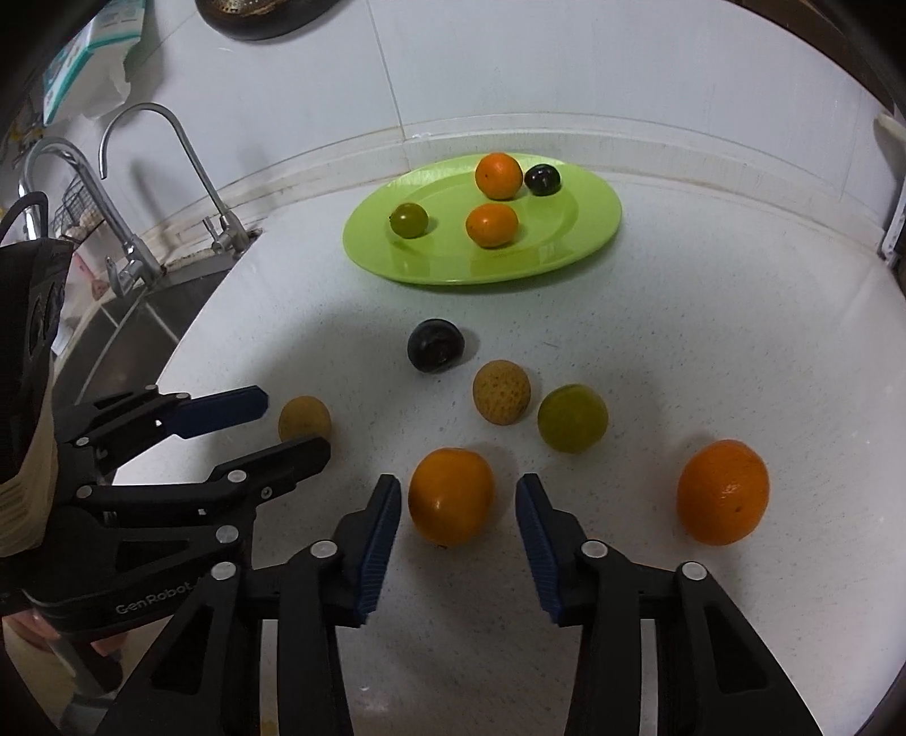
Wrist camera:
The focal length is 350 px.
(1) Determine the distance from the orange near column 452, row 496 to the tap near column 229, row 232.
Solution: 41.7 cm
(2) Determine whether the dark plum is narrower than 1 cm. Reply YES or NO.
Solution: NO
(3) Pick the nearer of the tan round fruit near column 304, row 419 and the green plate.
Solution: The tan round fruit
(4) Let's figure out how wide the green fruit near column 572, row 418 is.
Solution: 2.9 cm
